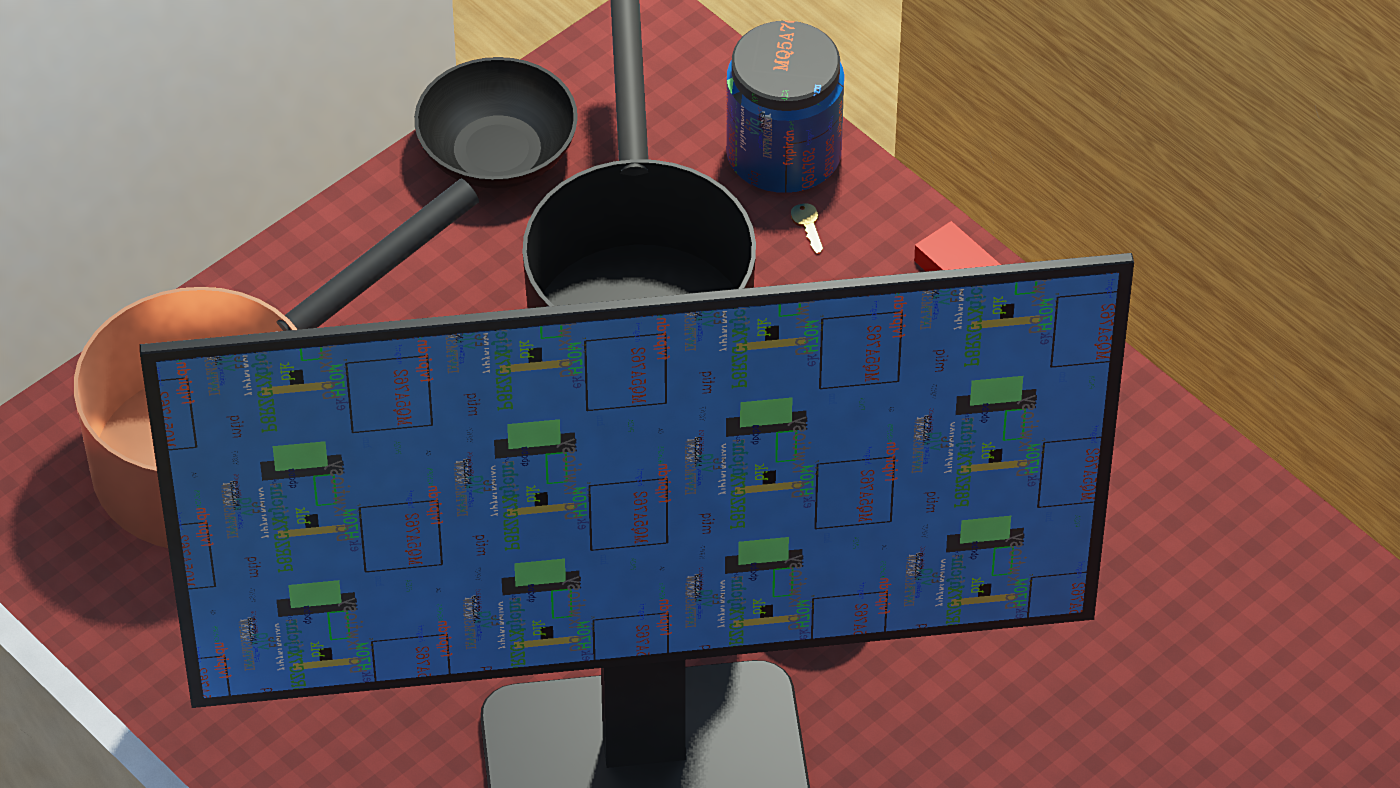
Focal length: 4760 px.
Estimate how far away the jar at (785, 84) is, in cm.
361.9
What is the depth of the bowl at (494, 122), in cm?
361.4
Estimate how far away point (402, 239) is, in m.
3.446
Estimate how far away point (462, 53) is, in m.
4.549
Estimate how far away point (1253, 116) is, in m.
3.784
